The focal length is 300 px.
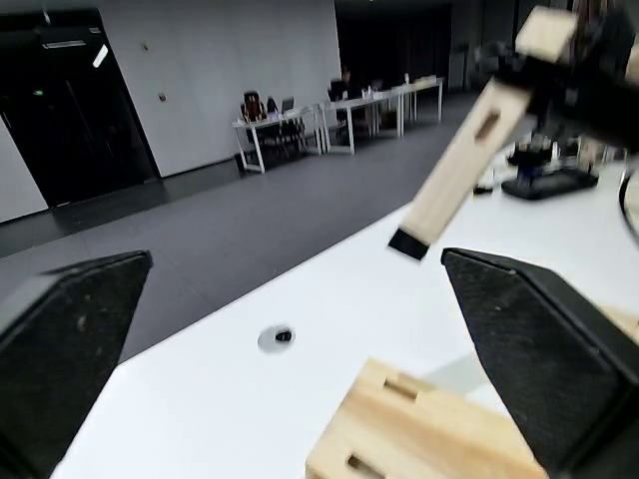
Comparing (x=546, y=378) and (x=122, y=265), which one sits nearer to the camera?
(x=546, y=378)

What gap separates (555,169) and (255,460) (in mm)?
996

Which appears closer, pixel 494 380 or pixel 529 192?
pixel 494 380

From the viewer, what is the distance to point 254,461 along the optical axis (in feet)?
1.051

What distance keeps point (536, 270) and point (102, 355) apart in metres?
0.103

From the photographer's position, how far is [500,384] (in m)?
0.072

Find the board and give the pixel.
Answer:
(418,439)

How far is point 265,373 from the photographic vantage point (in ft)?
1.400

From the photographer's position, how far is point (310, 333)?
0.488 metres

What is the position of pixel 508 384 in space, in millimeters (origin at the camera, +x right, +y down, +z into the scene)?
(44, 31, 69)

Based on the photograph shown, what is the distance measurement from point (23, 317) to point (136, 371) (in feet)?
1.635

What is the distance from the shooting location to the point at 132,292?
0.285ft

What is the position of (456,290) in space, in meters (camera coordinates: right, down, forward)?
(0.043, 0.012, 0.091)

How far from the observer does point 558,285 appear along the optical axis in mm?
62

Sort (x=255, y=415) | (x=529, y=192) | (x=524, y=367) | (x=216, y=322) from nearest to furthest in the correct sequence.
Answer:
(x=524, y=367) → (x=255, y=415) → (x=216, y=322) → (x=529, y=192)

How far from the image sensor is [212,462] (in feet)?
1.073

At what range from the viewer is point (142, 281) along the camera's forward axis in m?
0.092

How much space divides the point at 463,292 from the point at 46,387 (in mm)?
99
